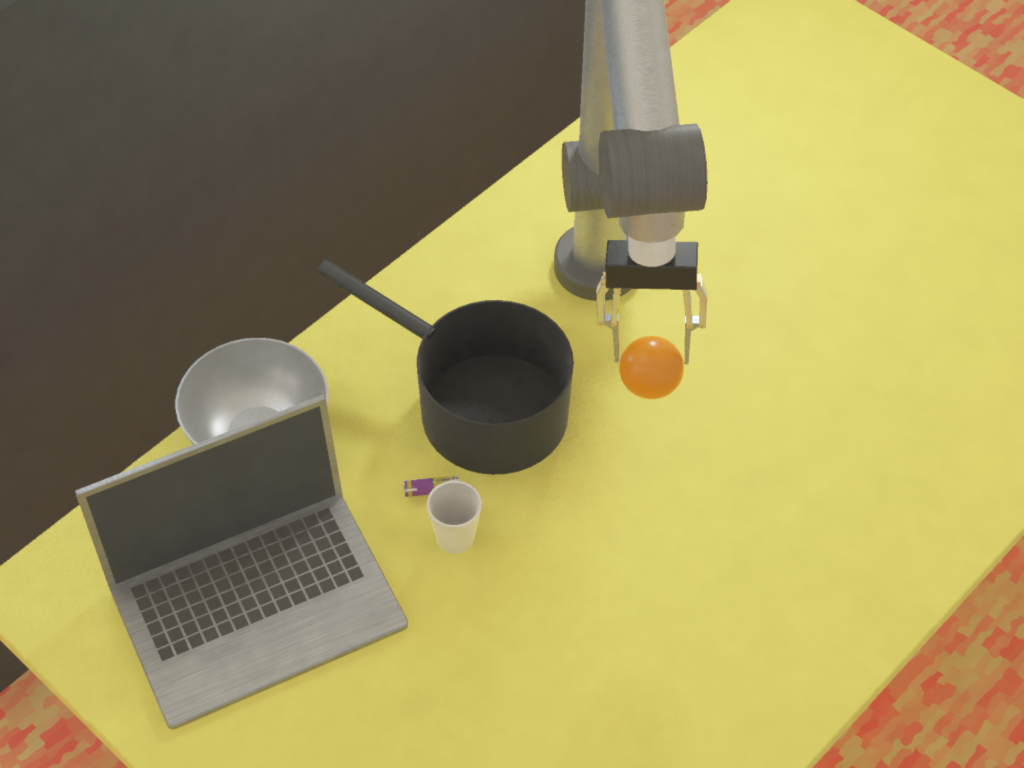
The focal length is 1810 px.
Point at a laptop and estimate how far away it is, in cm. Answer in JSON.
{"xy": [239, 563], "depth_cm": 223.6}
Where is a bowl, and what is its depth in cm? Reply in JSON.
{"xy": [245, 385], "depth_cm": 238.9}
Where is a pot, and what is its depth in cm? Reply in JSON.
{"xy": [484, 378], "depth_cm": 241.8}
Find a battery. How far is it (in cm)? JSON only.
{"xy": [425, 485], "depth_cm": 229.7}
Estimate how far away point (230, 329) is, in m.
2.882
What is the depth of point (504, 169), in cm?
325.5
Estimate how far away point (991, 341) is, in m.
2.467
